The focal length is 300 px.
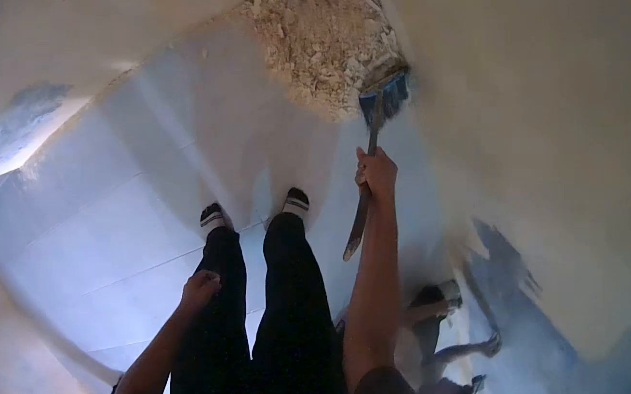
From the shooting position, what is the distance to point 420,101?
3.399 feet

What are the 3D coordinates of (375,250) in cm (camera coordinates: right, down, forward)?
(9.7, 8.5, 46.3)

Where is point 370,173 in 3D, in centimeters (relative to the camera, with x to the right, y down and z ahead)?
(9.4, -4.0, 50.2)

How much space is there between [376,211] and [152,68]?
3.320 feet

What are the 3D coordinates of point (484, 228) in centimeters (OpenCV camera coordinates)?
(57.6, 11.0, 88.0)

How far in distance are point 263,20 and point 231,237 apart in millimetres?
852

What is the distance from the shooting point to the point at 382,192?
0.490 meters

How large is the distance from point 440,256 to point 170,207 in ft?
4.145

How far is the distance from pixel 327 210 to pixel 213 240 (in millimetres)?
483

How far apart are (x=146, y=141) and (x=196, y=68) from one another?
37.0 cm

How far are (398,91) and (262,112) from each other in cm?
52.4

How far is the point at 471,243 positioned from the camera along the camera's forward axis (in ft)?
3.386

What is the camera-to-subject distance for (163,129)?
3.463 ft

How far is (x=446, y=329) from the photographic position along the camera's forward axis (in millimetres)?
1562

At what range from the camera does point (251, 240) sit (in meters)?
1.153

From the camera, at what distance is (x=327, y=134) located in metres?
1.093

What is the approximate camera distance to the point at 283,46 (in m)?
0.951

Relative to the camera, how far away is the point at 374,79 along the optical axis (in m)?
0.992
